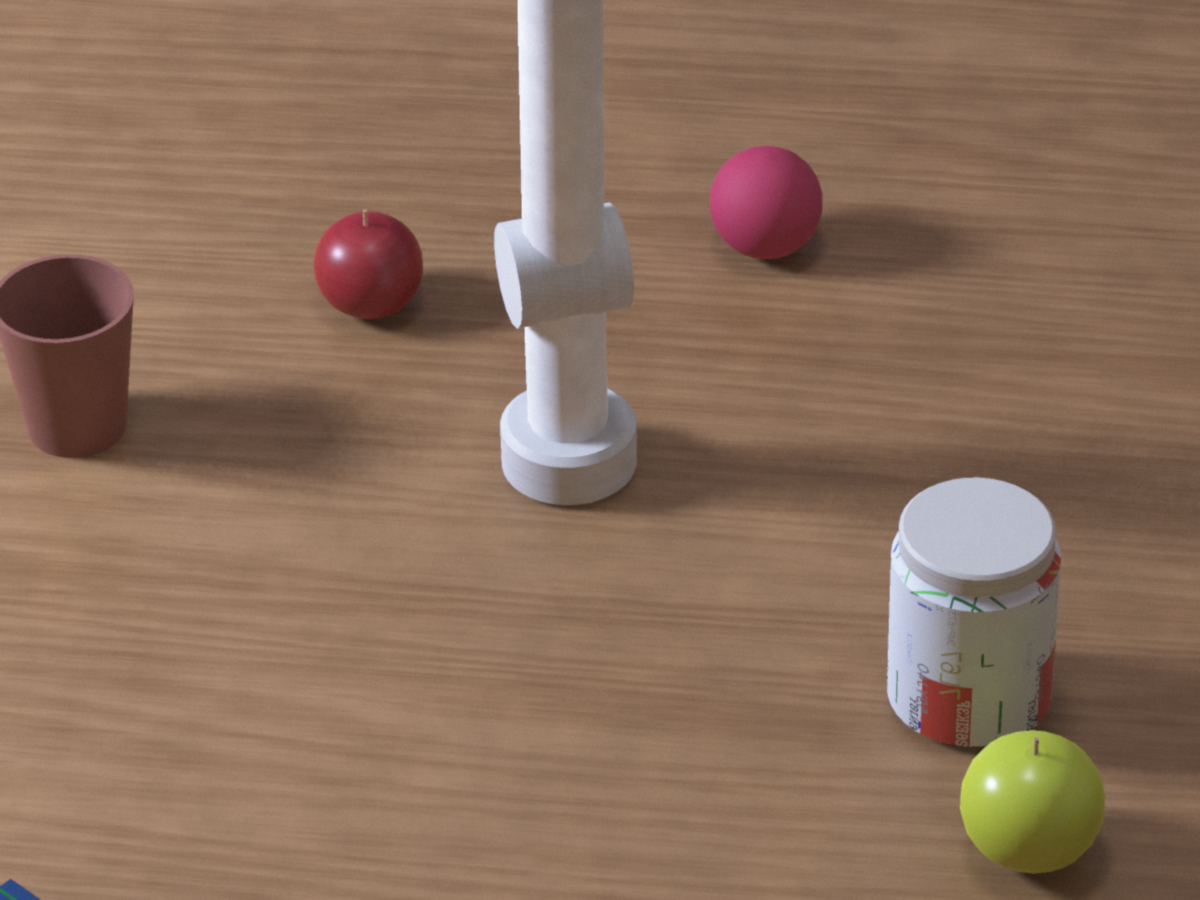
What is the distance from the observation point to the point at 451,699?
7.843ft

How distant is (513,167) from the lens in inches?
108.32

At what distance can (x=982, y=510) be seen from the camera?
231.7 centimetres

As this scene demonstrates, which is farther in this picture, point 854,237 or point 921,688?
point 854,237

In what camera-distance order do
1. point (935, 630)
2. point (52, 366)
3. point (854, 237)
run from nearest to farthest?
1. point (935, 630)
2. point (52, 366)
3. point (854, 237)

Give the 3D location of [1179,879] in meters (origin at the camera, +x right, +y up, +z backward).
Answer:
(0.291, -0.216, -2.280)

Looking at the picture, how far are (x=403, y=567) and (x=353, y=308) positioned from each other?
20.7 cm

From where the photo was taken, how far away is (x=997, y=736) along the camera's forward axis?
2345 mm

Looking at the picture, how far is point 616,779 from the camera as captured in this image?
2342 mm

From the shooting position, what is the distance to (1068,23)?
2.858 m

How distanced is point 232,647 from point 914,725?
36.8cm

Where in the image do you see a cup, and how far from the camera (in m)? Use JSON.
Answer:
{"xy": [69, 350], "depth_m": 2.485}

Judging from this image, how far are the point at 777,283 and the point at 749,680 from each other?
1.122 ft

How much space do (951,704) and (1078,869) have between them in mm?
110

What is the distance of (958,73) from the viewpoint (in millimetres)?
2818

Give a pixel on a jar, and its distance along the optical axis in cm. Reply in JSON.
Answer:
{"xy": [973, 612], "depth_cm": 228.8}

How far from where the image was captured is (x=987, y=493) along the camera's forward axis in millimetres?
2327

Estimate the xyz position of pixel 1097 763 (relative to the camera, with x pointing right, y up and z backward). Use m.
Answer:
(0.257, -0.162, -2.345)

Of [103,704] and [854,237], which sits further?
[854,237]
